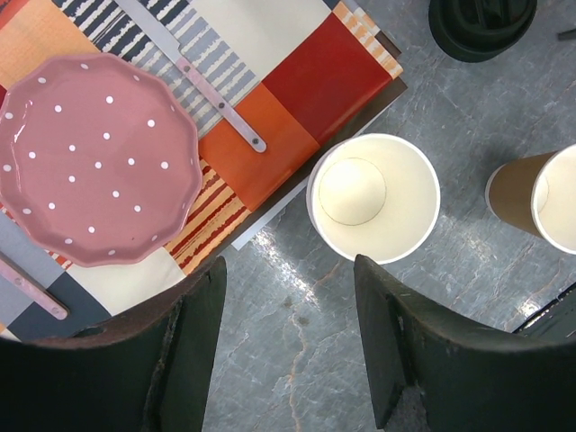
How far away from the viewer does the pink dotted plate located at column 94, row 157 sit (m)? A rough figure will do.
approx. 0.34 m
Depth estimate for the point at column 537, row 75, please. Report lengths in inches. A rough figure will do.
approx. 13 in
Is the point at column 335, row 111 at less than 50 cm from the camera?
yep
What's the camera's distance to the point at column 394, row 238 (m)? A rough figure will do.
approx. 0.27 m
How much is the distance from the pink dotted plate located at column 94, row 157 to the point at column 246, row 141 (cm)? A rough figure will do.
approx. 15 cm
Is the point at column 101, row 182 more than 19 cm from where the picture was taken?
yep
